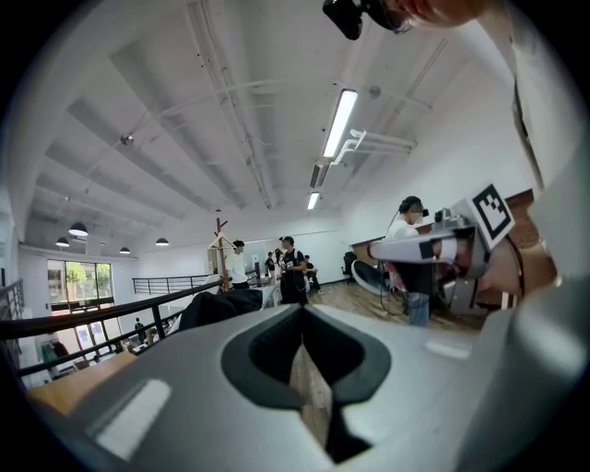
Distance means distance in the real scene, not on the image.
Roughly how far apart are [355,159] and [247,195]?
3.762 metres

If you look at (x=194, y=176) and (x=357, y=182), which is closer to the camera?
(x=194, y=176)

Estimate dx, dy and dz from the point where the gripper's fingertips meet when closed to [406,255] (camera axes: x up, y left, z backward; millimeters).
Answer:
(29, -122, -35)

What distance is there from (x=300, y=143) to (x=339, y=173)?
104.5 centimetres

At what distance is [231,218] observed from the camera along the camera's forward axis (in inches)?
217.09

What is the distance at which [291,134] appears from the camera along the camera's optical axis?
231.1 centimetres

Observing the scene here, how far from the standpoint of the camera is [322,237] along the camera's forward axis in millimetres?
5694

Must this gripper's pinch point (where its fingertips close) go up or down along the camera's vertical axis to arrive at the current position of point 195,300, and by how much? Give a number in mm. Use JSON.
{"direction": "down", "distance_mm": 232}

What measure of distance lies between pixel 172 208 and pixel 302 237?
18.011 feet

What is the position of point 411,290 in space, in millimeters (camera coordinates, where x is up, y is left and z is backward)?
(-81, -164, -164)

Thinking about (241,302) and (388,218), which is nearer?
(241,302)

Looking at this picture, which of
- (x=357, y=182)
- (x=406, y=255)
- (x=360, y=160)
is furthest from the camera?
(x=357, y=182)

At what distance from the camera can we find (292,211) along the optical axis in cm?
577.0

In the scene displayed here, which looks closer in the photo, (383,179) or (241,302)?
(241,302)

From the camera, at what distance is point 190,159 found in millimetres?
2260

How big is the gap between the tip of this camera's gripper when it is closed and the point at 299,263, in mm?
2393

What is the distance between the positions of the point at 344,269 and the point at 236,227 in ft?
15.695

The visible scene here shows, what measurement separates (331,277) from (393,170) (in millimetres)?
4288

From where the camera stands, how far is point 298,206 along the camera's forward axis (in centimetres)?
581.7

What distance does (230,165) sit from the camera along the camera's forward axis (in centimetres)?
305.0

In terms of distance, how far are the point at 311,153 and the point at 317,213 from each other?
311.6cm

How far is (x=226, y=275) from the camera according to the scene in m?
1.205

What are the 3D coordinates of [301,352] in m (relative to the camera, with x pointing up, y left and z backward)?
(-1.652, -0.031, -1.626)

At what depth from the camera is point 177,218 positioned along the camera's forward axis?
4998 millimetres

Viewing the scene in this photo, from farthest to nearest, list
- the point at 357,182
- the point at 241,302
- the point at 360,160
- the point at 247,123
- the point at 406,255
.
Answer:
the point at 357,182
the point at 360,160
the point at 247,123
the point at 241,302
the point at 406,255

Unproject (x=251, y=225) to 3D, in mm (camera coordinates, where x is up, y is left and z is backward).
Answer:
(434, 2007, -5570)

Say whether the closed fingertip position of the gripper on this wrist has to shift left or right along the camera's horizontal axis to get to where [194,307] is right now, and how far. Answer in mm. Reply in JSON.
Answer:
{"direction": "left", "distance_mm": 475}
